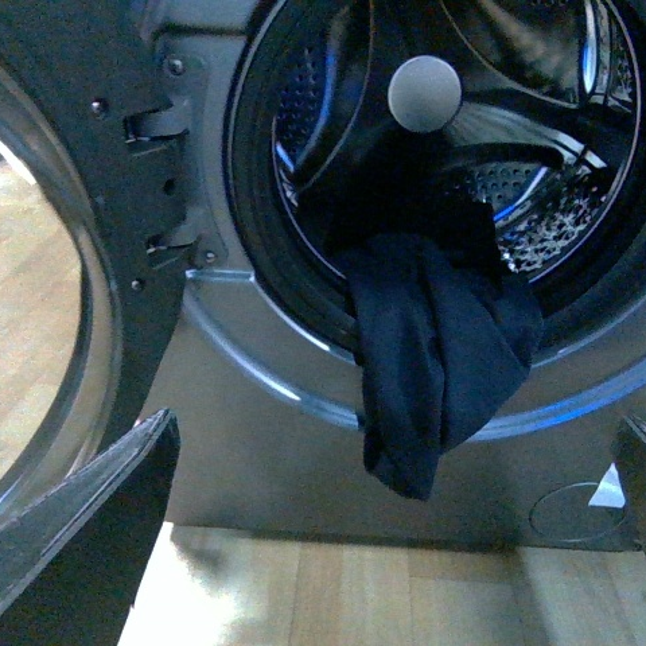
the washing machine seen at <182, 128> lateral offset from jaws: Left by 11.8 cm.
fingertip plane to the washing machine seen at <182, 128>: 30.5 cm.
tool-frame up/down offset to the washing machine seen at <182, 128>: Up by 0.4 cm.
